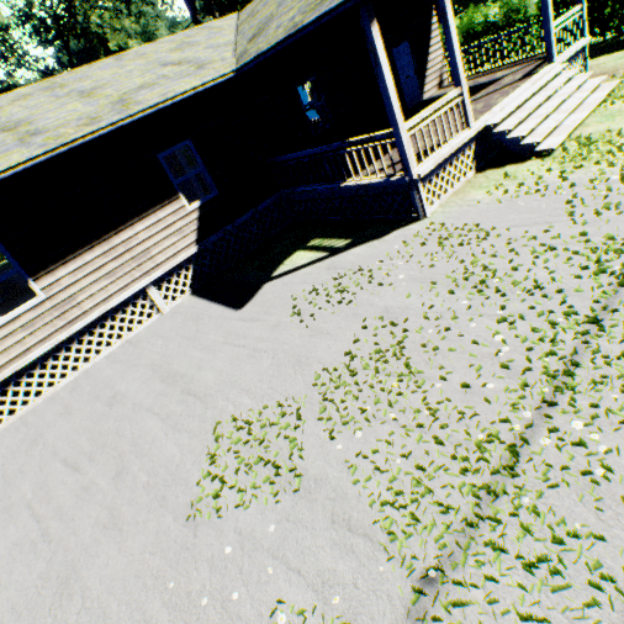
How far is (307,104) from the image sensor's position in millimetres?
22508

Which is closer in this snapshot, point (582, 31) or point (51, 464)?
point (51, 464)

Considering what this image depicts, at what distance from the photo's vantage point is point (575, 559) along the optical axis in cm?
313

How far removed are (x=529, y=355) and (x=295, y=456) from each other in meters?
3.07

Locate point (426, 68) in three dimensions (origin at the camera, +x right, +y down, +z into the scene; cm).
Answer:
(455, -978, 1554)

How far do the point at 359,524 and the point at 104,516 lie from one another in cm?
363

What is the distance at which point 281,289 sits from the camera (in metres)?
8.94

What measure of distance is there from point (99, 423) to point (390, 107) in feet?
27.2

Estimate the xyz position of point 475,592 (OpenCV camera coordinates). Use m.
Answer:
(1.26, 2.17, 3.20)

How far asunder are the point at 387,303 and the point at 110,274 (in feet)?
22.4

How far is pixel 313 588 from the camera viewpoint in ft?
12.0

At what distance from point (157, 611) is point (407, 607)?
252 centimetres

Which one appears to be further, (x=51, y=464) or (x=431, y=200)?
(x=431, y=200)

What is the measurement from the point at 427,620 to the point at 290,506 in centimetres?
170

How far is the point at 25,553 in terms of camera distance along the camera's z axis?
5395 millimetres

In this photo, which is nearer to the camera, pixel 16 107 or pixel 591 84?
pixel 16 107

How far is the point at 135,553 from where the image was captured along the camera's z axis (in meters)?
4.71

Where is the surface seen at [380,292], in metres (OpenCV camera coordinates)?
(1.23, -0.36, 7.20)

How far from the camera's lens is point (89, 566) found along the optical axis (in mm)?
4803

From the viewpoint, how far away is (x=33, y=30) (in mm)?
43947

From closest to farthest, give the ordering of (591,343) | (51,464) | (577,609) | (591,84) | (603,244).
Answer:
(577,609) < (591,343) < (603,244) < (51,464) < (591,84)

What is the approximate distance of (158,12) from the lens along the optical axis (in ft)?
224

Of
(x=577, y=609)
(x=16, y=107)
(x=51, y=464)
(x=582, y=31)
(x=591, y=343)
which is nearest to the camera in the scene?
(x=577, y=609)
